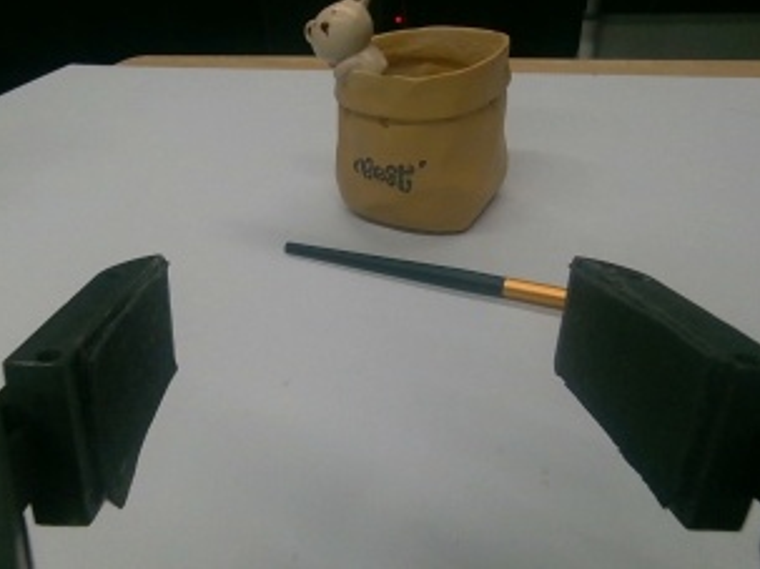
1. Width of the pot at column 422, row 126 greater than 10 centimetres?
Nope
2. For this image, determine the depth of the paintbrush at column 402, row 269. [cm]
23.6 centimetres
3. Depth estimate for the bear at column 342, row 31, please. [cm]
22.6 centimetres
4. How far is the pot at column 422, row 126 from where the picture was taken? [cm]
22.6 centimetres
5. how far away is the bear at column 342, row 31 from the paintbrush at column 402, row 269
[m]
0.103 metres
